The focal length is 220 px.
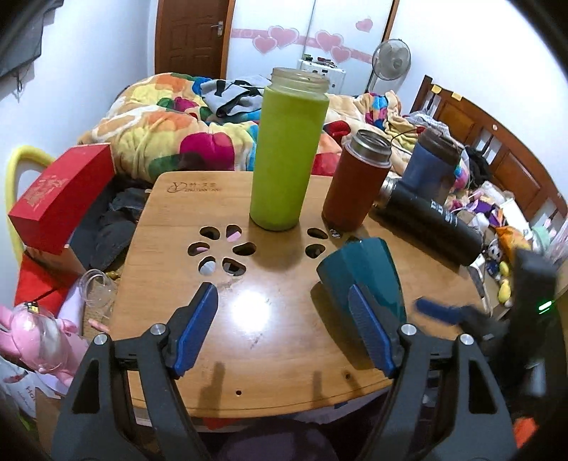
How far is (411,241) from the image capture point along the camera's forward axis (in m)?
0.302

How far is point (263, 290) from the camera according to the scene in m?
0.214

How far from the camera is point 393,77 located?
1.366m

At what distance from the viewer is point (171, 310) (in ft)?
0.592

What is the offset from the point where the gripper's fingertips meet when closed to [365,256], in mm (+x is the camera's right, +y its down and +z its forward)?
(67, -12, 41)

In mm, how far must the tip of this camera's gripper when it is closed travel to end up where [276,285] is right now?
93

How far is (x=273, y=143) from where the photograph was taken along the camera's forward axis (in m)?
0.188

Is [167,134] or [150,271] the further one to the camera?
[167,134]

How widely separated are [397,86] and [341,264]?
7.081 ft

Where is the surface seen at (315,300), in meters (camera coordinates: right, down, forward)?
(0.032, 0.073, 0.215)

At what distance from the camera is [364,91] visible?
1.891 metres

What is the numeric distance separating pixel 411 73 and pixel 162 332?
219.9 cm

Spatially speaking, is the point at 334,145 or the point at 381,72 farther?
the point at 381,72

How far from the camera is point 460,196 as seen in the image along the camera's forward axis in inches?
28.07

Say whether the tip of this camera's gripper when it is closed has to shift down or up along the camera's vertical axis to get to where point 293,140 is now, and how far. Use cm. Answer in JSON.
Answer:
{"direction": "up", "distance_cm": 11.4}

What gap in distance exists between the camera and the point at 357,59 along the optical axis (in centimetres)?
162.0

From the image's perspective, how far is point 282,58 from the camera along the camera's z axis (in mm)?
1604

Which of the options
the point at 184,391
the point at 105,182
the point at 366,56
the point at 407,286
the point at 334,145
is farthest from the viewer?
the point at 366,56

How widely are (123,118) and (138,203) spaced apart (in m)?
0.264

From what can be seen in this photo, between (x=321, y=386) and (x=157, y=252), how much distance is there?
22.0cm

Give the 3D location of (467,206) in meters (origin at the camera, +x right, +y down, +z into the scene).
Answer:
(0.798, -0.101, 0.701)

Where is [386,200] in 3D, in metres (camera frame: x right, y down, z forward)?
(0.148, -0.042, 0.292)

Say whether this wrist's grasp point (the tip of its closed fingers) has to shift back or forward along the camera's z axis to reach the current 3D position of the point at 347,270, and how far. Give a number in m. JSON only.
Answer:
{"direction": "forward", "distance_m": 0.044}

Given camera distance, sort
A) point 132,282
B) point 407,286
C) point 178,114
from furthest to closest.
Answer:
point 178,114 → point 407,286 → point 132,282

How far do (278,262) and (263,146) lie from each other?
0.123 metres

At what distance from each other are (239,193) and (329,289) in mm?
189

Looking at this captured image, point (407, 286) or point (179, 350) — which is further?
point (407, 286)
